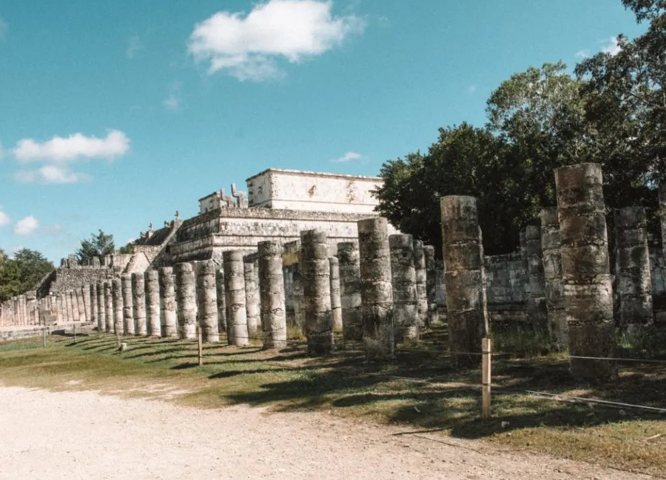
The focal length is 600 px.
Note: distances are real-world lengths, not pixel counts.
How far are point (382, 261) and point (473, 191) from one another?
714 inches

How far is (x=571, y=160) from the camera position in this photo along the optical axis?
26.5 metres

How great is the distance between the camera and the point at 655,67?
18356 mm

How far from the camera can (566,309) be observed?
899 cm

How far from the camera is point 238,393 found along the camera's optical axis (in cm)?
966

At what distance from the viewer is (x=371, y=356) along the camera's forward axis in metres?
11.9

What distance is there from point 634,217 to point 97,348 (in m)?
16.9

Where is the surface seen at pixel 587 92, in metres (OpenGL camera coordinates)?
(8.35, 4.82, -19.89)

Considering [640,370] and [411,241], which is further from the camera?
[411,241]

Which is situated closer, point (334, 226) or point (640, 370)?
point (640, 370)

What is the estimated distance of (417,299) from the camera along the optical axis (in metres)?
16.1

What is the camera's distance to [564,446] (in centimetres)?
569

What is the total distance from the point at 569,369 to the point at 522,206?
64.8 feet

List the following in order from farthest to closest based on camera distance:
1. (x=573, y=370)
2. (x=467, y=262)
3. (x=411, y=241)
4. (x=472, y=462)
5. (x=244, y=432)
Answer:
(x=411, y=241) → (x=467, y=262) → (x=573, y=370) → (x=244, y=432) → (x=472, y=462)

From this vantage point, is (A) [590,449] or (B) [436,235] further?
(B) [436,235]

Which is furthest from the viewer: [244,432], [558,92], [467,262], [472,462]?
[558,92]

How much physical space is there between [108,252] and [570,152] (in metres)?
65.5

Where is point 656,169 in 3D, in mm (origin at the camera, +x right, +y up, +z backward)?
(11040, 2407, -20727)

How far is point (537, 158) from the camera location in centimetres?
2758

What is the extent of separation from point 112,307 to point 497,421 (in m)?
26.5

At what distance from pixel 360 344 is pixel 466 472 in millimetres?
10034

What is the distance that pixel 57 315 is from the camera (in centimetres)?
4231

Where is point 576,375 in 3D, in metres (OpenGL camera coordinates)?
(3.40, -1.90, -8.47)
